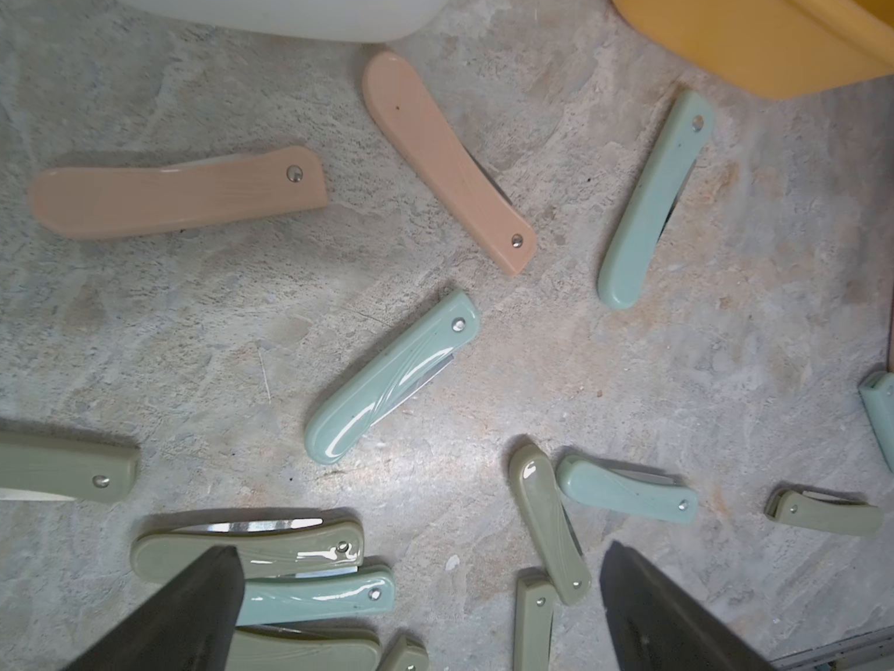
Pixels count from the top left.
wrist cam: the rounded yellow plastic storage box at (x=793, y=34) above or below the jaws' center line, how far
[centimetres] Up: 11.5 cm.
Please report the distance between the fingertips and the teal fruit knife at (x=417, y=357). [centimetres] 9.0 cm.
In gripper-forward terms, how far away is the rounded yellow plastic storage box from the tips? [centimetres] 10.8 cm.
Identify whether the rounded yellow plastic storage box is left or right of the gripper in the image. Right.
